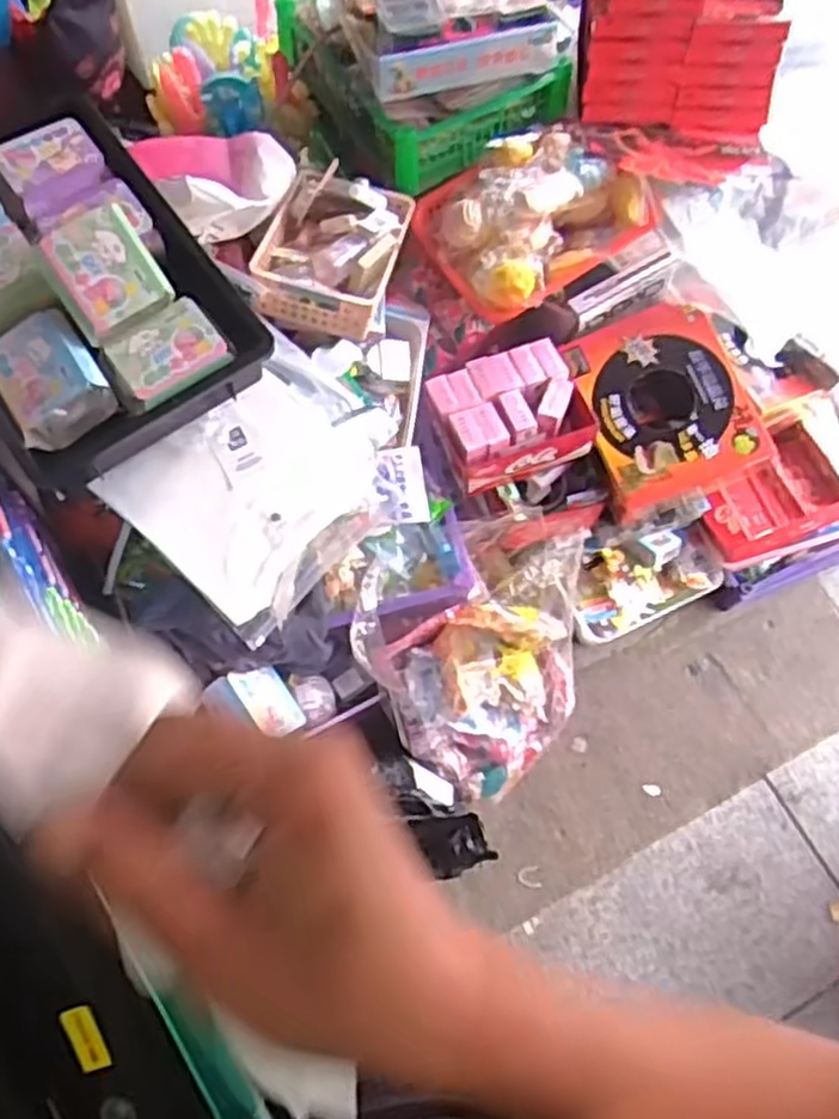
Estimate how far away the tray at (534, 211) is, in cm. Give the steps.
Edge pixels: (460, 296), (639, 176)
Real size: about 30.9 cm
Size in pixels = sqrt((639 - 460)^2 + (296 - 176)^2) = 216 px
Focal length: about 870 px
Depth = focal length * real size / size in pixels = 870 * 30.9 / 216 = 124.5 cm
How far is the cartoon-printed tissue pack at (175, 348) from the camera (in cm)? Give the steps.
Edge pixels: (115, 385), (213, 325)
Real size: about 12.4 cm
Size in pixels = sqrt((213 - 115)^2 + (385 - 325)^2) = 115 px
Depth = focal length * real size / size in pixels = 870 * 12.4 / 115 = 93.8 cm
